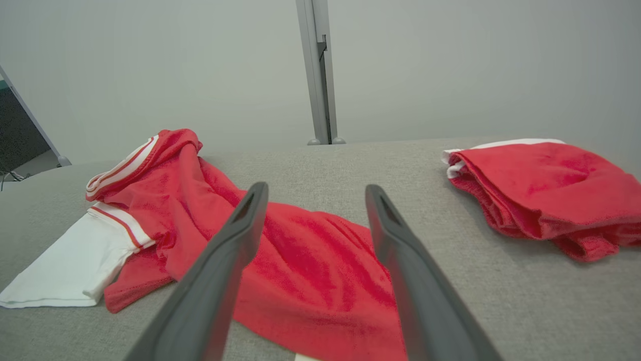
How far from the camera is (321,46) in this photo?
588mm

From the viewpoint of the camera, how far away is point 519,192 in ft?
0.633

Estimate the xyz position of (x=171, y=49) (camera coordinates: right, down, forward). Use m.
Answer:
(-0.380, -0.335, 0.619)

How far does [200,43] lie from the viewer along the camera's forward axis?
605mm

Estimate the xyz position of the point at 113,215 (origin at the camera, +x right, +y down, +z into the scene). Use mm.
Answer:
(-228, 39, 267)

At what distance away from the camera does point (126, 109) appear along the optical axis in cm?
72.7

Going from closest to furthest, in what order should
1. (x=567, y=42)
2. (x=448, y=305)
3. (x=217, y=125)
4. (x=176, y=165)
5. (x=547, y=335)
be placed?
(x=448, y=305) → (x=547, y=335) → (x=176, y=165) → (x=567, y=42) → (x=217, y=125)

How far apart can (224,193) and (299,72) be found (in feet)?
1.518

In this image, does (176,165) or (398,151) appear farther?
(398,151)

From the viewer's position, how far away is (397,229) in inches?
3.15

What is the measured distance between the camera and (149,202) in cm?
25.7

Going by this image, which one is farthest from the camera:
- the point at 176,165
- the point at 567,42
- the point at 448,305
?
the point at 567,42

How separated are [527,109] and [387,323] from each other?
69.2 cm

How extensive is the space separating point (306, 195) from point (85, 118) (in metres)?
0.904

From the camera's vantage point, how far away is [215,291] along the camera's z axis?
6.2 cm

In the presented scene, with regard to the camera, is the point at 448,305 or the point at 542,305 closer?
the point at 448,305

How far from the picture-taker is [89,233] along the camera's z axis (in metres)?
0.256

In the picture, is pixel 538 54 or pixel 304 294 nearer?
pixel 304 294

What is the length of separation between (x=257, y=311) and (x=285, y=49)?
1.942 ft

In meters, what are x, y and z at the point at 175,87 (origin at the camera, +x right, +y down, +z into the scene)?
(-0.399, -0.256, 0.674)

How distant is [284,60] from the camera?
607 mm

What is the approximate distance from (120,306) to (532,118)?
83.2cm

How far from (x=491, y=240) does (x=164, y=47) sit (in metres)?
0.784
